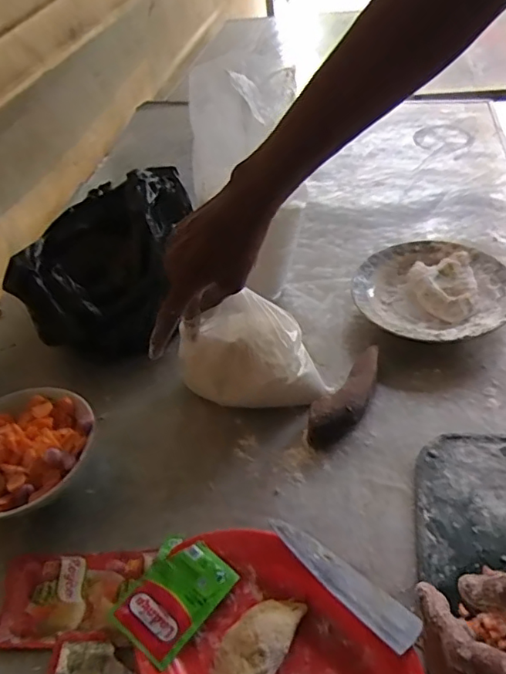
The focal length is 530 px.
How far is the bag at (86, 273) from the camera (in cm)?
72.3
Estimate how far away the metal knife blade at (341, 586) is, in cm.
43.3
